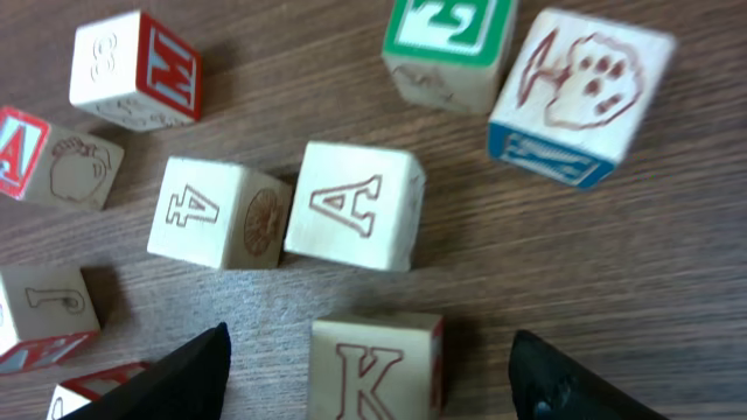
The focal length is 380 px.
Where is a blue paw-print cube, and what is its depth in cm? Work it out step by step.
Location: (580, 95)
Edge pixels: (514, 64), (638, 123)
Size in pixels = √((638 - 514)² + (123 - 64)²) = 137 px
Physical size ≈ 3.0 cm
Distance from the camera = focal length · physical size / size in pixels = 380 · 3.0 / 137 = 8.3 cm
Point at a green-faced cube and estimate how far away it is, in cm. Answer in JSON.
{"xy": [449, 42], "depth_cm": 9.7}
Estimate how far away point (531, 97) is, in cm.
8.9
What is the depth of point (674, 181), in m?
0.103
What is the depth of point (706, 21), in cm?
10.7
